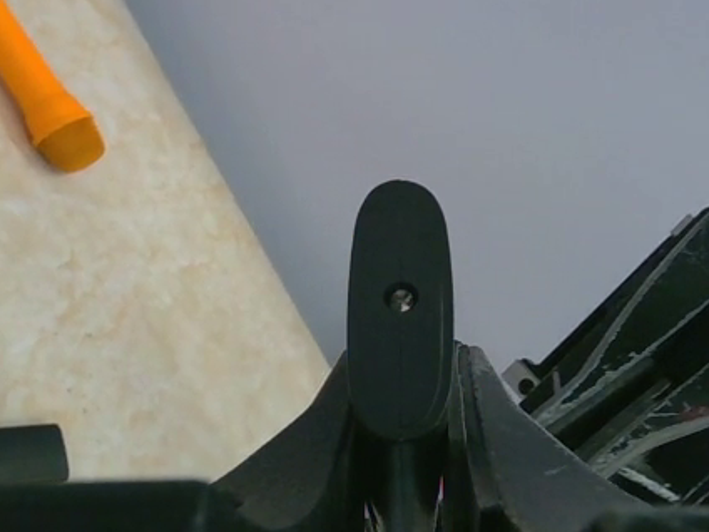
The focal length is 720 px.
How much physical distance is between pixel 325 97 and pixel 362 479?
2.510ft

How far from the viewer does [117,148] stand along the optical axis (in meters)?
0.689

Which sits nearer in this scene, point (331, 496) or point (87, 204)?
point (331, 496)

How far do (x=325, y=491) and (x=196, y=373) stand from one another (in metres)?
0.584

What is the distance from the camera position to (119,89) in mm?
734

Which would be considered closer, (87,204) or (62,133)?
(62,133)

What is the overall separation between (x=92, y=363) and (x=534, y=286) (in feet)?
1.624

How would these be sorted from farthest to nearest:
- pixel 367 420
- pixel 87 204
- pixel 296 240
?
pixel 296 240 > pixel 87 204 > pixel 367 420

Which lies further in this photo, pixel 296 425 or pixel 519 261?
pixel 519 261

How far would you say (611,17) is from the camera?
73.6 centimetres

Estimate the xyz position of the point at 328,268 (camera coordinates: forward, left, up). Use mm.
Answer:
(892, 30, -3)

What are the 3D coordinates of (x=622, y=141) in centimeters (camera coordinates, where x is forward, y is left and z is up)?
(76.3, -29.2, 13.5)

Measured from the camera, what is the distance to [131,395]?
565 millimetres

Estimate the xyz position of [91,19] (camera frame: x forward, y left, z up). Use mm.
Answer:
(743, 261, 246)

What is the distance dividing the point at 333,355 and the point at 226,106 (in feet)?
1.071

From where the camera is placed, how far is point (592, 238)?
0.799m

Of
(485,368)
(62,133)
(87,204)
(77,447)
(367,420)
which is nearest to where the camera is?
(367,420)

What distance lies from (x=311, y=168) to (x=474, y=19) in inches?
9.95

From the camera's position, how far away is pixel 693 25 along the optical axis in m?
0.715

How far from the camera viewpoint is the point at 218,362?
0.678 meters

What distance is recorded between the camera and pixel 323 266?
0.894m

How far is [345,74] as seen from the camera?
32.68 inches

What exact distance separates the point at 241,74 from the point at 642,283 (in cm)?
71.7
